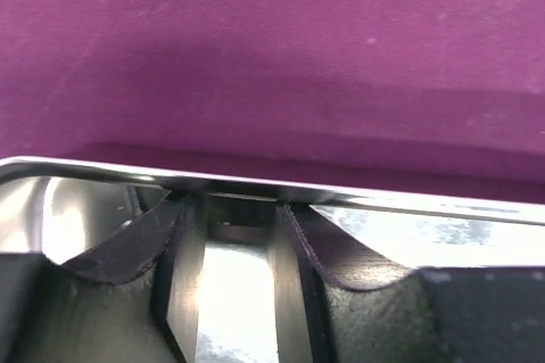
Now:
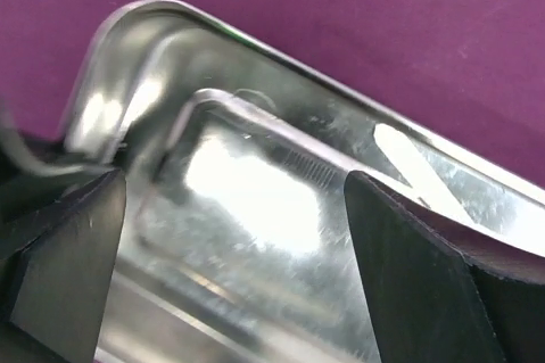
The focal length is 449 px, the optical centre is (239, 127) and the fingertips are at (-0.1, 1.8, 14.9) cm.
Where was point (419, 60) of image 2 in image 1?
[475, 114]
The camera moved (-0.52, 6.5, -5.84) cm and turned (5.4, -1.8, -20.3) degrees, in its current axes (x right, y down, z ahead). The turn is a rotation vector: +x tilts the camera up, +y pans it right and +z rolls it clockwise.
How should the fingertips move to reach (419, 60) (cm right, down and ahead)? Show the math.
Match in image 1: (475, 114)
Lens distortion: small
With the camera's turn undone = (475, 114) rotated by (-5.4, 1.8, 20.3) degrees = (478, 243)
Parallax in y = 243 - 60 = 183 px
Pixels from centre = 243 - 127 = 116 px
Depth = (focal length * move down - pixels from centre * move ahead) / parallax = (449 * 6.5 - 116 * (-5.84)) / 183 = (2918.5 - (-677.44)) / 183 = 3595.94 / 183 = 19.6 cm
Right of the camera = (x - centre x) * depth / focal length = (419 - 239) * 19.6 / 449 = 7.9 cm
Down from the camera = (y - centre y) * depth / focal length = (60 - 127) * 19.6 / 449 = -2.9 cm
From the fingertips = (right, down, depth) - fingertips = (7.9, -2.9, 19.6) - (-0.1, 1.8, 14.9) = (8.0, -4.7, 4.7) cm
Between the fingers? no
